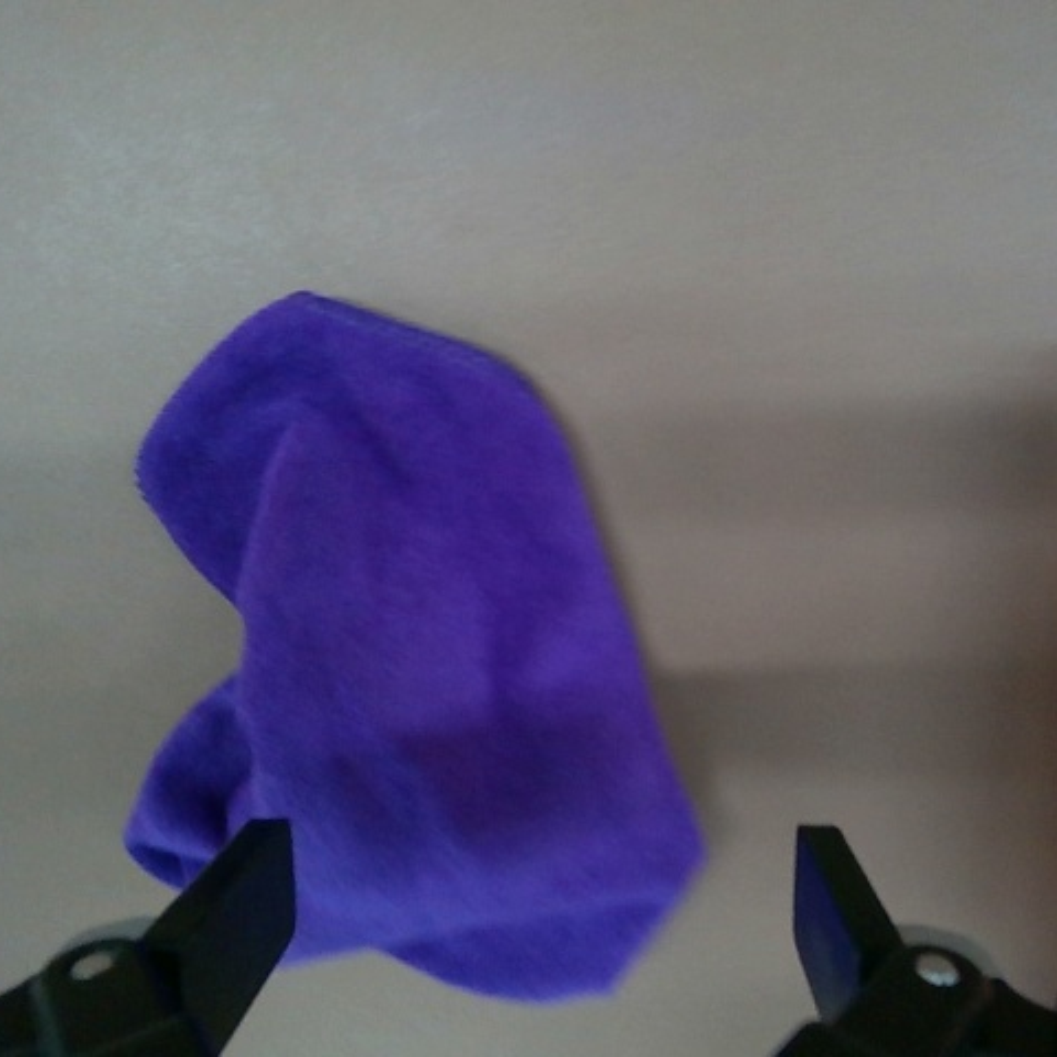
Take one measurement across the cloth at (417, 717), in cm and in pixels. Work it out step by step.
Actual span ~ 18.9 cm
Opposite edges: (410, 962), (429, 332)
Apparent span = sqrt((429 - 410)**2 + (962 - 332)**2) = 630 px
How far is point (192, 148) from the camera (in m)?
0.220
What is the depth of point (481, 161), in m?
0.218
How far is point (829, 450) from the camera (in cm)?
23.4
